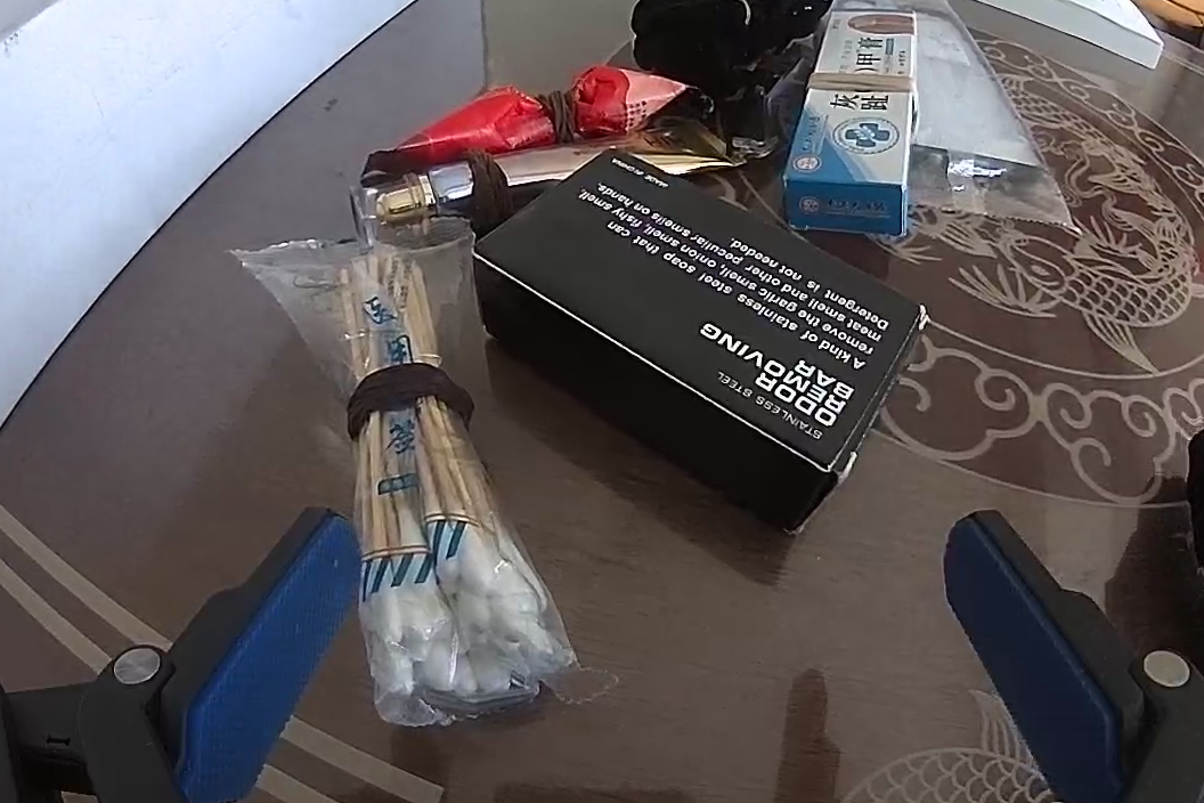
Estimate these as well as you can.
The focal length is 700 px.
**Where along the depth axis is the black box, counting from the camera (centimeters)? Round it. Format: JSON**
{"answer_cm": 16}

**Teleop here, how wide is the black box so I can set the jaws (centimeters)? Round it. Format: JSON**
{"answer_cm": 7}

